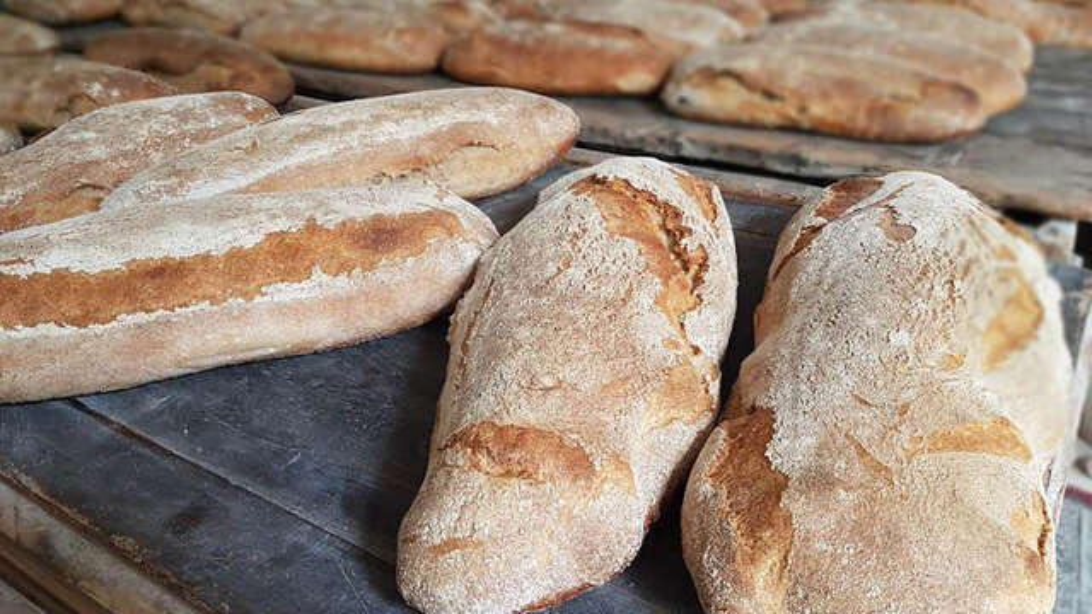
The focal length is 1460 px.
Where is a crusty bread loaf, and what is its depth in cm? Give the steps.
Pixel: (374, 145)
Edges: (104, 203), (575, 125)
Size in pixels = √((575 − 104)² + (203 − 125)²) = 477 px
Physical size ≈ 34.0 cm
Depth = focal length × physical size ÷ size in pixels = 1460 × 34.0 ÷ 477 = 104.1 cm
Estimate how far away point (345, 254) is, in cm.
91.5
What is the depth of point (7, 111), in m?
1.181
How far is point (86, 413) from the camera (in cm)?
88.9
